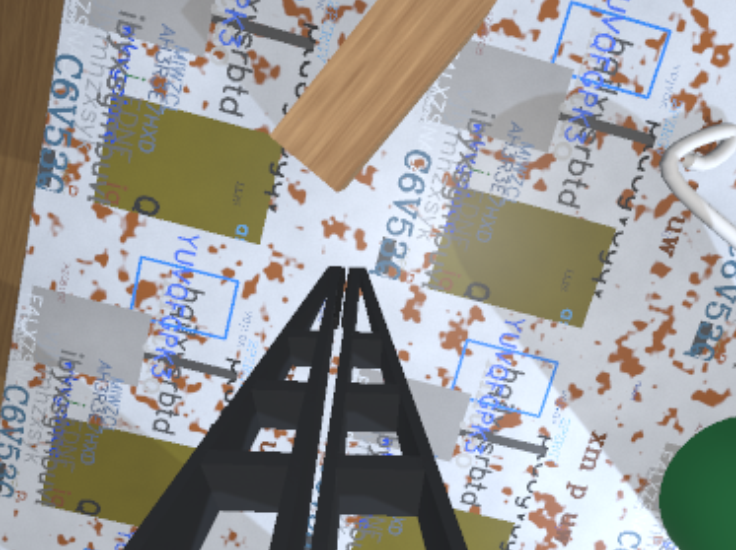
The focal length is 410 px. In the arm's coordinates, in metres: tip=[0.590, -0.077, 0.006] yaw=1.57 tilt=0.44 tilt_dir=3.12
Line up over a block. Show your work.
Block: pixel (385, 66)
Where the gripper would land: (360, 234)
Offset right in the picture ≈ 0.009 m
Offset up in the picture ≈ 0.066 m
Picture right, in the arm's axes = (cos(yaw), sin(yaw)) = (cos(1.57), sin(1.57)) = (0.001, 1.000)
Picture up, in the arm's axes = (-sin(yaw), cos(yaw)) = (-1.000, 0.001)
Move = offset right * picture right + offset up * picture up = 0.009 * (0.001, 1.000) + 0.066 * (-1.000, 0.001) = (-0.066, 0.009) m
New position = tip + move = (0.590, -0.077) + (-0.066, 0.009) = (0.524, -0.068) m
Length of the move = sqrt((-0.066)^2 + 0.009^2) = 0.067 m
Lined up before moving (within 0.02 m)? 0.067 >= 0.02, so no
